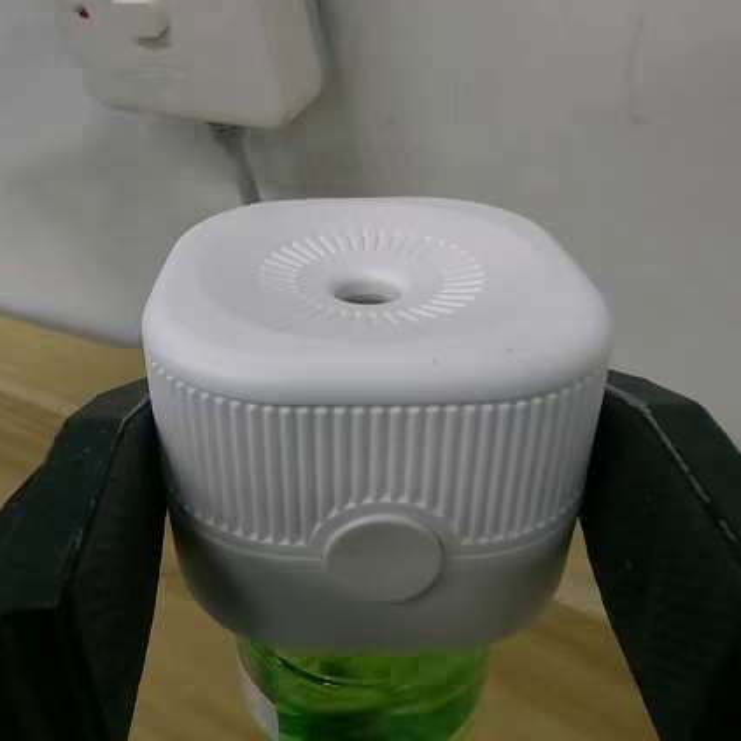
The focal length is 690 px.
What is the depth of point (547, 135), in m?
0.207
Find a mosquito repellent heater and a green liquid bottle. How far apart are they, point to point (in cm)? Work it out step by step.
Mosquito repellent heater: pixel (375, 426), depth ≈ 6.7 cm
Green liquid bottle: pixel (361, 689), depth ≈ 8.7 cm
Difference across the image ≈ 3.7 cm
Depth difference = 8.7 - 6.7 = 2.0 cm
Straight-line distance = √(difference across the image² + depth difference²) = √(3.7² + 2.0²) = 4.2 cm
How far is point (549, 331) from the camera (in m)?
0.072
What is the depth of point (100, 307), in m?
0.464
